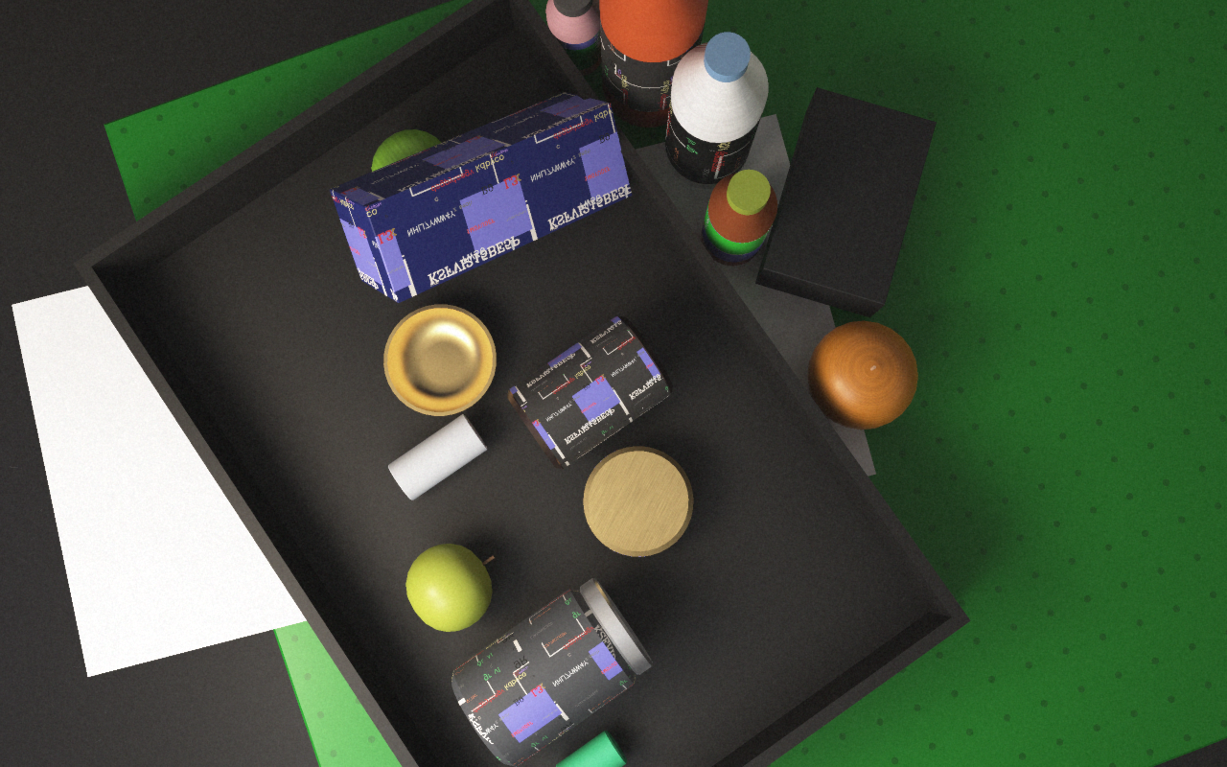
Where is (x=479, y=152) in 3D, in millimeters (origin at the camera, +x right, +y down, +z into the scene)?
(-97, -167, 957)

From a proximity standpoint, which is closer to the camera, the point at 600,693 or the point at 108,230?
the point at 600,693

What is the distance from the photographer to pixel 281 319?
1.067 m

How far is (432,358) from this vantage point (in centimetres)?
105.9

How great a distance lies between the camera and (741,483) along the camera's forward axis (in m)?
1.051

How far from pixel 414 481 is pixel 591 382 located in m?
0.161

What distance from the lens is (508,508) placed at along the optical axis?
3.442 feet

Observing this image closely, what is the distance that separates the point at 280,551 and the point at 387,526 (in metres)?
0.096

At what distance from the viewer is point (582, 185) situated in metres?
0.999

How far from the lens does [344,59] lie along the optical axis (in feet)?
3.602

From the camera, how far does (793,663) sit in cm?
103.4

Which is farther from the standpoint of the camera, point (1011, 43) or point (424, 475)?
point (1011, 43)

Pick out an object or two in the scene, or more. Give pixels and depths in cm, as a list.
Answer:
- can (590,391): 98.5 cm
- cylinder (437,457): 102.0 cm

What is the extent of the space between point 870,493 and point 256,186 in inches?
21.20

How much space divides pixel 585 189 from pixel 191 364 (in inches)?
13.78

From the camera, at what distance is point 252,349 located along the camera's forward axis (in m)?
1.065

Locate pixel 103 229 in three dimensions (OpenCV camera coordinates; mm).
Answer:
(-669, -202, 1732)

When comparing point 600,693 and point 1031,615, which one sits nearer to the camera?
point 600,693
